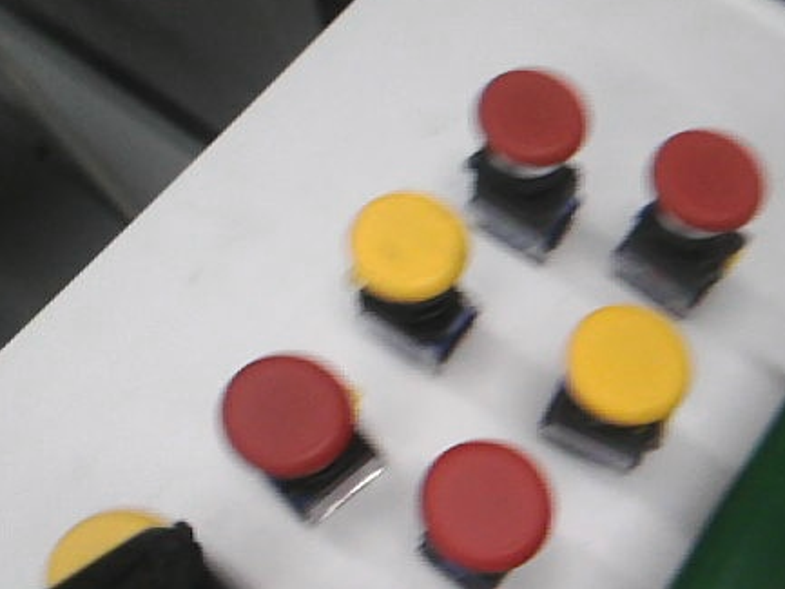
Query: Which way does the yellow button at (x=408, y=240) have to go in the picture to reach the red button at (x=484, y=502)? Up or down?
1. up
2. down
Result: 2
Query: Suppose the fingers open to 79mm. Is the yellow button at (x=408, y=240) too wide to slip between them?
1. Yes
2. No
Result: 2
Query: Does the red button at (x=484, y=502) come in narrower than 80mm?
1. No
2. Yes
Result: 2
